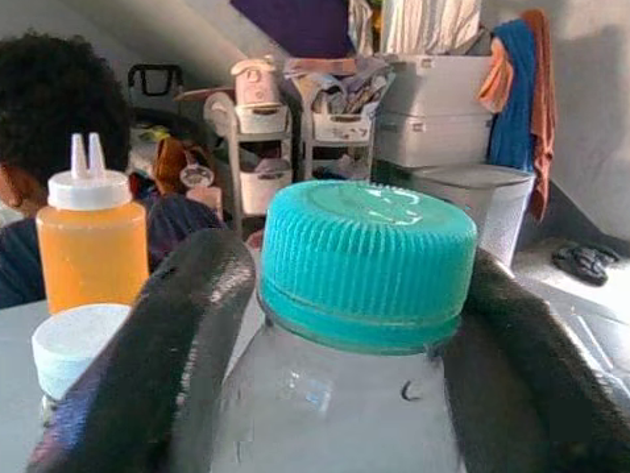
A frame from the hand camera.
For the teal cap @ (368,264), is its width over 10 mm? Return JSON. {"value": true}
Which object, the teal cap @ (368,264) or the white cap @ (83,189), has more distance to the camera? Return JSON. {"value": "white cap"}
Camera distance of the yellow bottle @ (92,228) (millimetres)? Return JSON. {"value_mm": 270}
